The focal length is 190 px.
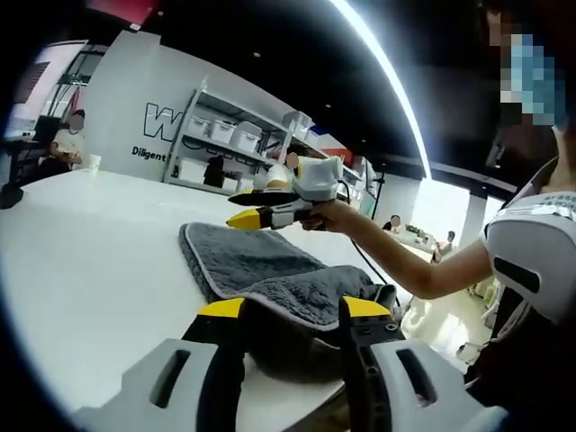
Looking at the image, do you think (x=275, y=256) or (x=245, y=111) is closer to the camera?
(x=275, y=256)

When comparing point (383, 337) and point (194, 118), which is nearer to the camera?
point (383, 337)

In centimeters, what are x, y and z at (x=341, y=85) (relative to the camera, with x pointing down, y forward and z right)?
(-209.0, 246.5, 80.2)

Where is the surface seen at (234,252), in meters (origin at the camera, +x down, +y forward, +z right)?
(0.058, 0.292, -0.092)

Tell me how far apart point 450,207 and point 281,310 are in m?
5.870

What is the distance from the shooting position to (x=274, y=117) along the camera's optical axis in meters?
3.210

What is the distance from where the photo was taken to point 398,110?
8.445ft

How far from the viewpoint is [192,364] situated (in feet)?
0.150

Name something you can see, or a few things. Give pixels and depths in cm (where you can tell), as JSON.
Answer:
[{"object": "white table", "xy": [90, 260]}, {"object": "grey towel", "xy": [262, 270], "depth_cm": 27.1}]

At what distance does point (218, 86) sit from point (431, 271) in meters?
3.310

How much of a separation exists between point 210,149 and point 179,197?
7.603 feet

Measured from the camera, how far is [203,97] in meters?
1.942

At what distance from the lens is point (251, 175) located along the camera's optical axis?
126.59 inches

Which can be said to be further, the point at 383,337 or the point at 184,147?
the point at 184,147

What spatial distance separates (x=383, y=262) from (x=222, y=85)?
3265 mm

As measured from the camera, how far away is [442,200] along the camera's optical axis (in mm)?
4153

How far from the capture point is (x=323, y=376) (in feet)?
0.371

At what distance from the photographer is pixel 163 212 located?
0.402 metres
